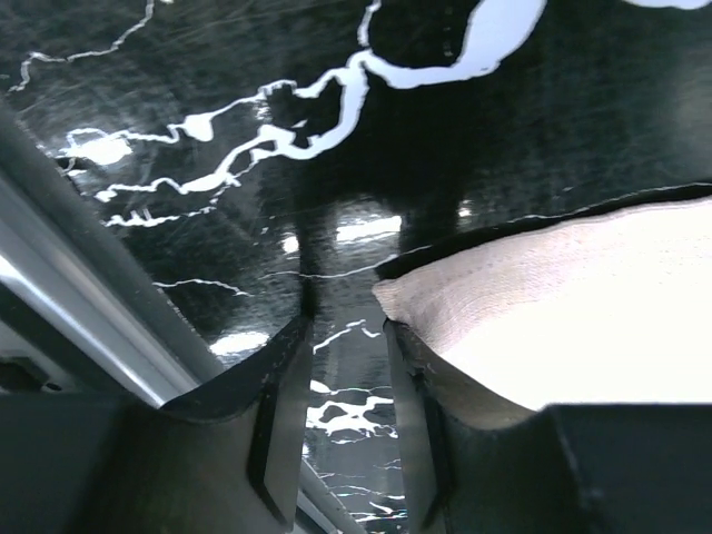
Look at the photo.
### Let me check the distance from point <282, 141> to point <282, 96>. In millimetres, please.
11 millimeters

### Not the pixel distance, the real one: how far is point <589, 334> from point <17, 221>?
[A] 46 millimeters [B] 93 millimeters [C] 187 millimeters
C

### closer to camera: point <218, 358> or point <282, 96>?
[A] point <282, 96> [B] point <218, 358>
A

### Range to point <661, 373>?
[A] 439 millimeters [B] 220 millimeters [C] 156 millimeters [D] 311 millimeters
C

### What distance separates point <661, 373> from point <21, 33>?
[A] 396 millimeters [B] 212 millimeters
B

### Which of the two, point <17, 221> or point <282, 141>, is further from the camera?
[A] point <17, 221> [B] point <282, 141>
A

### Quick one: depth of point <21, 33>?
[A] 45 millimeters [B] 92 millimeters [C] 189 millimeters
B

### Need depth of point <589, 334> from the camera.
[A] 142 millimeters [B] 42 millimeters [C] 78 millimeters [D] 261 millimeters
A

